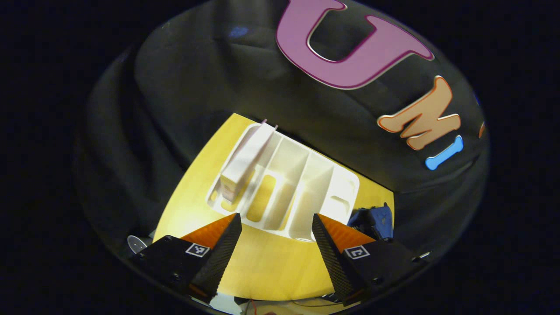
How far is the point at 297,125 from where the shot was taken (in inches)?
17.17

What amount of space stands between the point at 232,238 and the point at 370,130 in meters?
0.45

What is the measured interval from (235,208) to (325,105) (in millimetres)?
413

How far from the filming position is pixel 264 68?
0.27m

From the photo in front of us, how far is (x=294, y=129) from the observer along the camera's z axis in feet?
1.50

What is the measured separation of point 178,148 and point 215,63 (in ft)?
1.36

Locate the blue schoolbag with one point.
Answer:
(372, 220)

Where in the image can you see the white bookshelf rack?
(302, 184)

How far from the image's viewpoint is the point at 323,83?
27.1 cm

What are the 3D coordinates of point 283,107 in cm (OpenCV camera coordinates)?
(0.7, -17.5, 38.3)

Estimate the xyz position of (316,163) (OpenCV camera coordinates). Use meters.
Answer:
(0.094, 0.009, 0.366)

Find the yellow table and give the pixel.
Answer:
(263, 267)

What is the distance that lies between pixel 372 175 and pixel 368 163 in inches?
5.39

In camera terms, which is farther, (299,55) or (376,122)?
(376,122)

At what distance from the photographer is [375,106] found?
0.919ft

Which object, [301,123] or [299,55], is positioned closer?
[299,55]

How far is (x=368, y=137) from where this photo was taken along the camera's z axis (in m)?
0.39

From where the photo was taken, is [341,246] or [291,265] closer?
[341,246]

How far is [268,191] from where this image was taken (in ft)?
1.43

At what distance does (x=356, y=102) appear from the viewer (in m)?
0.29
